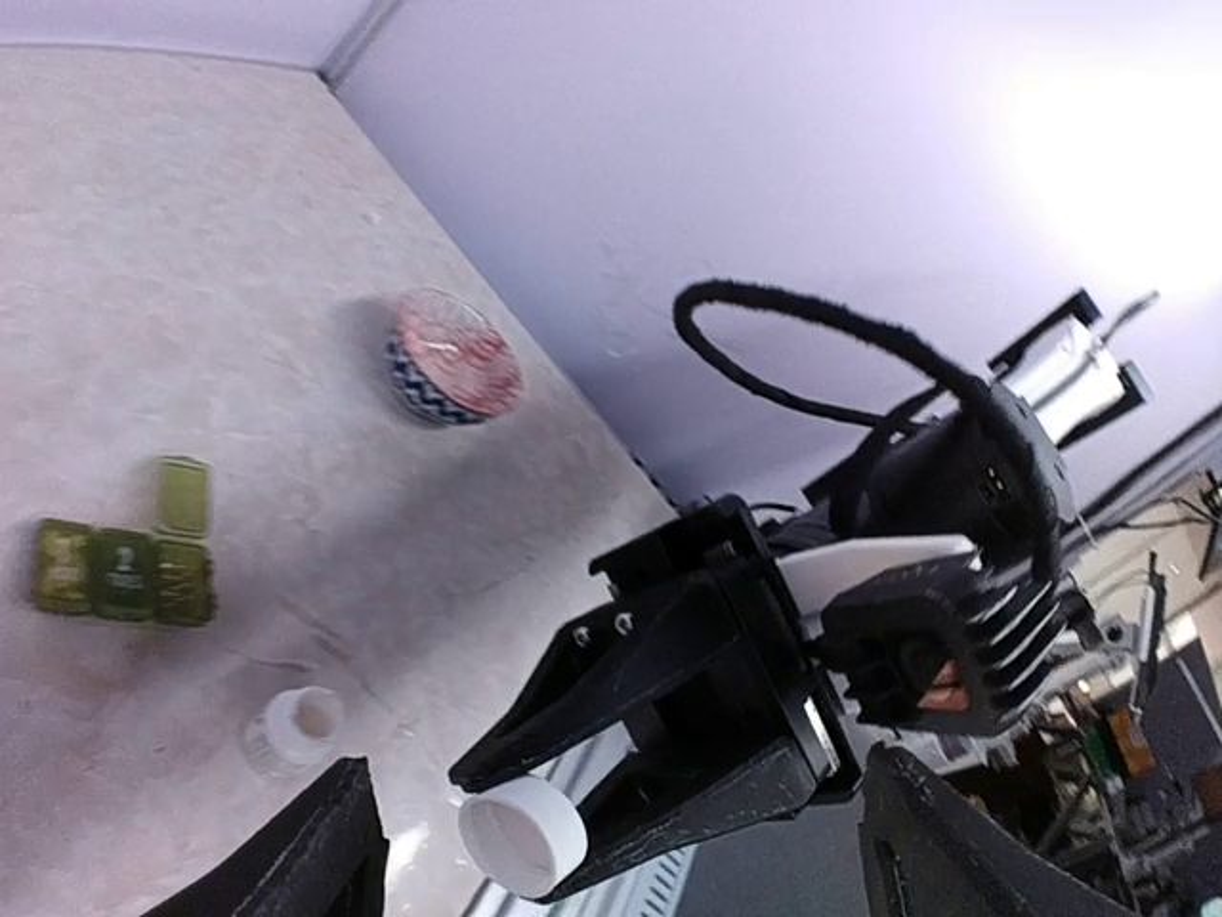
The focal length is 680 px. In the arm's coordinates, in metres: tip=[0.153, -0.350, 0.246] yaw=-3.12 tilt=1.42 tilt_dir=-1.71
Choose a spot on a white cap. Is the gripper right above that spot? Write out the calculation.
White cap: at (524, 831)
Going straight down, the gripper lands at: (212, 909)
Gap right in the image ~ 0.017 m
Gap up in the image ~ 0.011 m
Image right, in the arm's axes = (cos(yaw), sin(yaw)) = (cos(-3.12), sin(-3.12)) = (-1.000, -0.022)
Image up, in the arm's axes = (-sin(yaw), cos(yaw)) = (0.022, -1.000)
Move = gap right * image right + gap up * image up = 0.017 * (-1.000, -0.022) + 0.011 * (0.022, -1.000) = (-0.017, -0.011) m
New position = tip + move = (0.153, -0.350) + (-0.017, -0.011) = (0.136, -0.361) m
Length of the move = sqrt((-0.017)**2 + (-0.011)**2) = 0.02025 m
Lined up (within 0.02 m)? 0.02025 >= 0.02, so no
